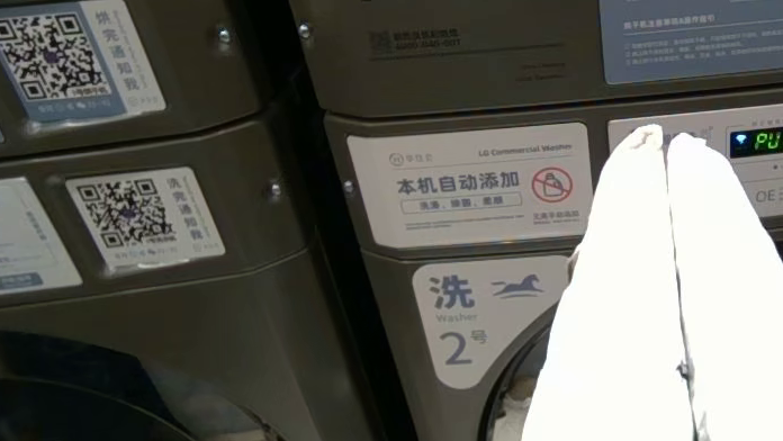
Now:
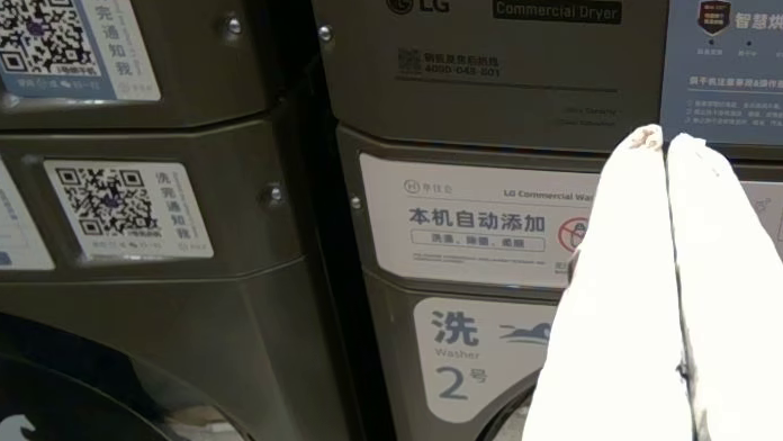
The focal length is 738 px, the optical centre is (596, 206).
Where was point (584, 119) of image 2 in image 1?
[538, 74]
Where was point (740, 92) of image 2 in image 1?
[669, 32]
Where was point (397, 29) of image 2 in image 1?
[367, 15]
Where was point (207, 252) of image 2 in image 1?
[219, 250]
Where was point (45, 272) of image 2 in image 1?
[74, 288]
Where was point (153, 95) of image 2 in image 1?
[159, 105]
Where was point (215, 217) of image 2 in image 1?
[223, 215]
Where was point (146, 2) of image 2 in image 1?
[146, 21]
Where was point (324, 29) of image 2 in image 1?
[303, 28]
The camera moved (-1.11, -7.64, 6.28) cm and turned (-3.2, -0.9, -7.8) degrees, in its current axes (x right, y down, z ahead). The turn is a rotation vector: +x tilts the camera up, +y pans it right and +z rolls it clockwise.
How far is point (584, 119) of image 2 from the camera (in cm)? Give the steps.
In image 1: (538, 74)
Lens distortion: small
With the camera's turn undone = (538, 74) rotated by (3.2, 0.9, 7.8) degrees = (570, 25)
Disparity in y = 25 - 119 = -94 px
Pixels from centre = 25 - 206 = -181 px
Depth = (focal length · move down - pixels from centre · move ahead) / disparity = (738 · (-7.64) - (-181) · 6.28) / (-94) = (-5638.32 - (-1136.68)) / (-94) = -4501.64 / (-94) = 47.9 cm
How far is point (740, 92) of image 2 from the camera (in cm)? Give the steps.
In image 1: (669, 32)
Lens distortion: small
With the camera's turn undone = (669, 32) rotated by (3.2, 0.9, 7.8) degrees = (708, 0)
Disparity in y = 0 - 92 = -92 px
Pixels from centre = 0 - 206 = -206 px
Depth = (focal length · move down - pixels from centre · move ahead) / disparity = (738 · (-7.64) - (-206) · 6.28) / (-92) = (-5638.32 - (-1293.68)) / (-92) = -4344.64 / (-92) = 47.2 cm
